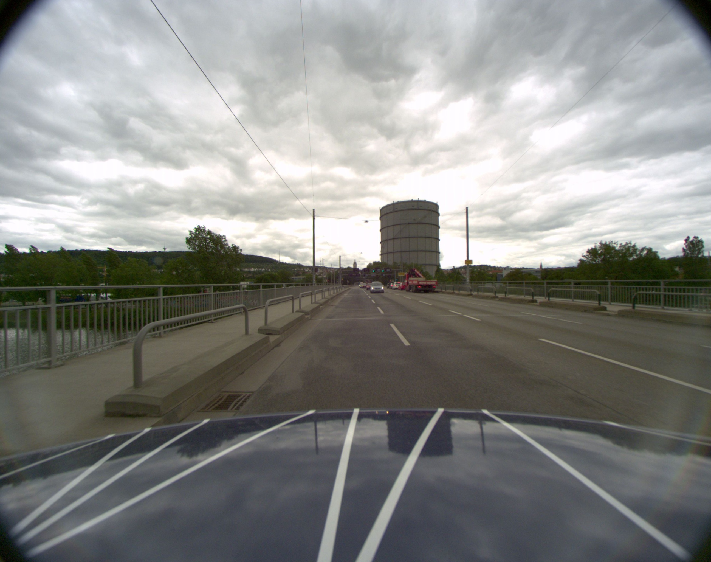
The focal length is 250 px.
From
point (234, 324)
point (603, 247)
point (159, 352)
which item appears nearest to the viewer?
point (159, 352)

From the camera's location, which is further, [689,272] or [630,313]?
[689,272]

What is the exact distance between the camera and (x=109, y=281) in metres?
76.2

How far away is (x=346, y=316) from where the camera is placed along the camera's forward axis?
11.9m

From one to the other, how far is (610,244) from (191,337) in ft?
342

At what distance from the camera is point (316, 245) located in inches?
1268

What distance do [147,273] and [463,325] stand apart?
93.8m

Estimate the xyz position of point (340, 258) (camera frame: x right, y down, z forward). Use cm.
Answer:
(-510, -793, 7860)

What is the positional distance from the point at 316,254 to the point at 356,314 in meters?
21.3

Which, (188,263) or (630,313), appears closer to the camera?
(630,313)

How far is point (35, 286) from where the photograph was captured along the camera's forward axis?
7122 centimetres

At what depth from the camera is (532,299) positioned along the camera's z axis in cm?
1804

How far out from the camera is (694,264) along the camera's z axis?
76203 mm

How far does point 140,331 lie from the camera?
585 cm

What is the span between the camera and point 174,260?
76845 mm

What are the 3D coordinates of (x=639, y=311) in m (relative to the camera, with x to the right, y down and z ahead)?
(12.67, 1.22, 11.17)

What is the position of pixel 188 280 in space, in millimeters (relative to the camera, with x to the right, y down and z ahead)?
(-52117, -904, 77468)

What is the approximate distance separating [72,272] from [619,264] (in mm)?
160291

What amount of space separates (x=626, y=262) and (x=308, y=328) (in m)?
99.5

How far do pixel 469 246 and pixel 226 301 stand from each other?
30.0 meters

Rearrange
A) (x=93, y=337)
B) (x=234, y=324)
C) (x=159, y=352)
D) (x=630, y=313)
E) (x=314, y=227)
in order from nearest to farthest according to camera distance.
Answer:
1. (x=93, y=337)
2. (x=159, y=352)
3. (x=234, y=324)
4. (x=630, y=313)
5. (x=314, y=227)

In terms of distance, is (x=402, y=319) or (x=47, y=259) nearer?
(x=402, y=319)

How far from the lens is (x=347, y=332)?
27.3ft
